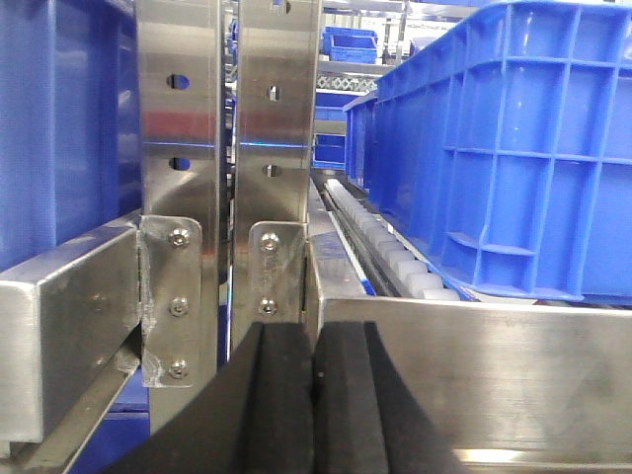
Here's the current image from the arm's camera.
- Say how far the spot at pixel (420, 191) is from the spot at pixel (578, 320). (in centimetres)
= 16.9
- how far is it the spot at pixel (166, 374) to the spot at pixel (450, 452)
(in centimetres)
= 30.9
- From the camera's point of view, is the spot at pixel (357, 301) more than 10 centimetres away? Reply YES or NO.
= YES
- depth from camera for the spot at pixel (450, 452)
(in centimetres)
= 7.0
